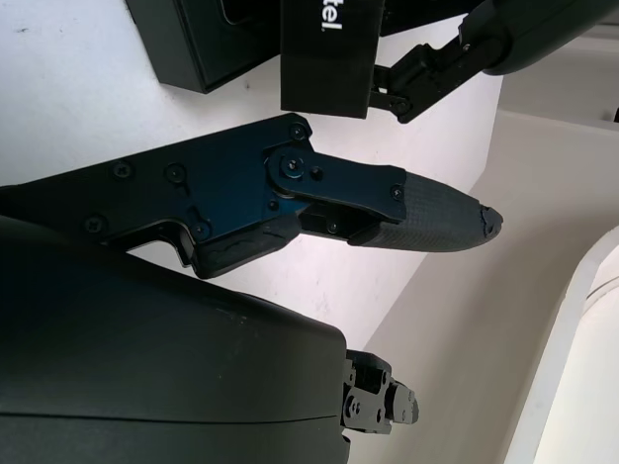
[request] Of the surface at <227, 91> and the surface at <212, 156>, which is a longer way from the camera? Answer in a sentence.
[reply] Of the two, the surface at <227, 91> and the surface at <212, 156>, the farther is the surface at <227, 91>.
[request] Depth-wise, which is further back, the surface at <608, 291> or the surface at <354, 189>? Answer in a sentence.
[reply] Between the surface at <608, 291> and the surface at <354, 189>, the more distant from the lens is the surface at <608, 291>.
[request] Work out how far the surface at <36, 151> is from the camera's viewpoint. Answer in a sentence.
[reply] Looking through the camera, the surface at <36, 151> is about 17.2 cm away.
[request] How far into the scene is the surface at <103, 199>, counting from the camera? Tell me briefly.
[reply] The surface at <103, 199> sits 7.2 cm from the camera.
